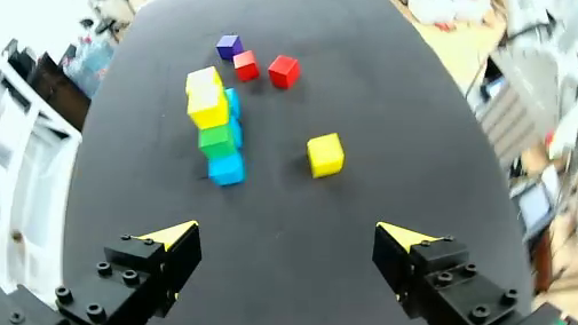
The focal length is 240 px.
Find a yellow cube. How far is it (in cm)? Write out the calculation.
Position in the image: (324, 149)
Edges: (321, 136), (330, 174)
Span in pixels = √((330 − 321)² + (174 − 136)²) = 39 px
Physical span ≈ 4.3 cm
Distance from the camera = focal length × physical span ÷ span in pixels = 240 × 4.3 ÷ 39 = 26.5 cm
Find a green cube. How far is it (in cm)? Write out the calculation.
Position in the image: (218, 139)
Edges: (199, 145), (233, 138)
Span in pixels = √((233 − 199)² + (145 − 138)²) = 35 px
Physical span ≈ 3.6 cm
Distance from the camera = focal length × physical span ÷ span in pixels = 240 × 3.6 ÷ 35 = 24.7 cm
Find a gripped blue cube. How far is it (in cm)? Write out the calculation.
Position in the image: (224, 169)
Edges: (208, 174), (243, 166)
Span in pixels = √((243 − 208)² + (174 − 166)²) = 36 px
Physical span ≈ 4.0 cm
Distance from the camera = focal length × physical span ÷ span in pixels = 240 × 4.0 ÷ 36 = 26.7 cm
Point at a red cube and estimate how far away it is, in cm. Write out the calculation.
Position in the image: (286, 66)
Edges: (276, 86), (290, 57)
Span in pixels = √((290 − 276)² + (86 − 57)²) = 32 px
Physical span ≈ 4.6 cm
Distance from the camera = focal length × physical span ÷ span in pixels = 240 × 4.6 ÷ 32 = 34.5 cm
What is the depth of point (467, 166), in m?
0.244
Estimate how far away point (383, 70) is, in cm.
33.5
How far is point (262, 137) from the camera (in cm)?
30.4
